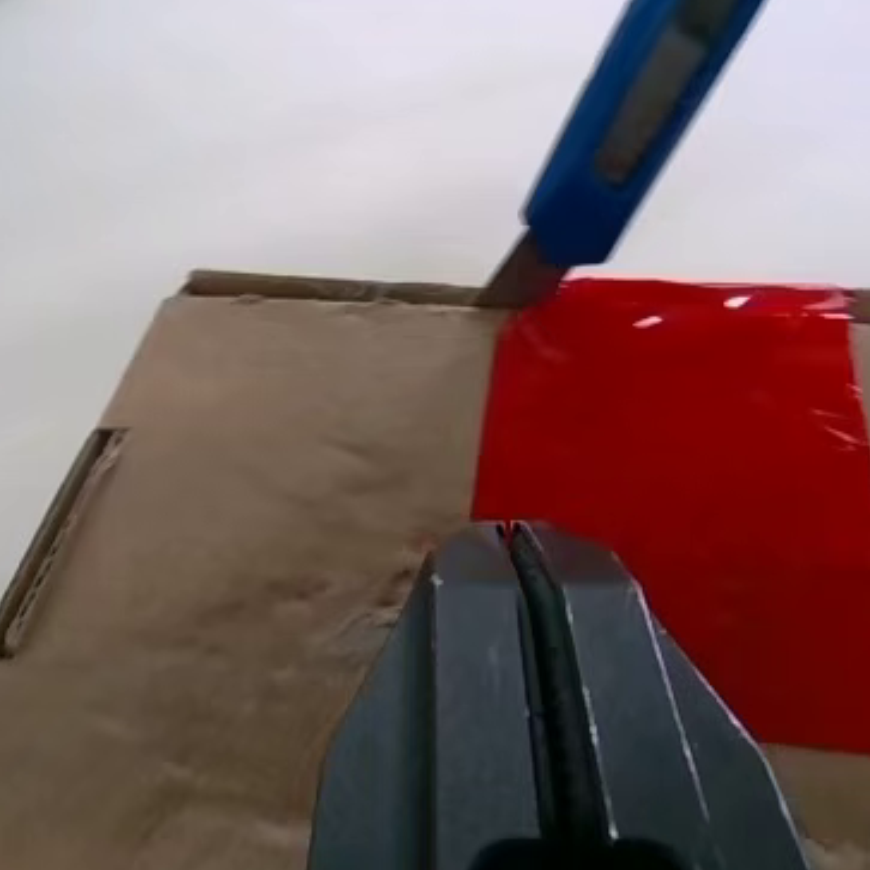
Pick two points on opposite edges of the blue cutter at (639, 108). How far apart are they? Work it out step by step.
Real size ≈ 1.3 cm
Endpoints: (590, 81), (680, 131)
Size in the image = √((680 − 590)² + (131 − 81)²) = 103 px
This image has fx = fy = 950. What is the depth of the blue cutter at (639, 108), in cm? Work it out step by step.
Distance from the camera = focal length × real size ÷ size in the image = 950 × 1.3 ÷ 103 = 12.0 cm
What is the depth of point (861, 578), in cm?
10.7
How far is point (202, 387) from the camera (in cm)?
13.5
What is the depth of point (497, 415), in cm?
12.6
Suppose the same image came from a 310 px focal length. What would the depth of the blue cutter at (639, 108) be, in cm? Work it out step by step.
Distance from the camera = focal length × real size ÷ size in the image = 310 × 1.3 ÷ 103 = 3.9 cm
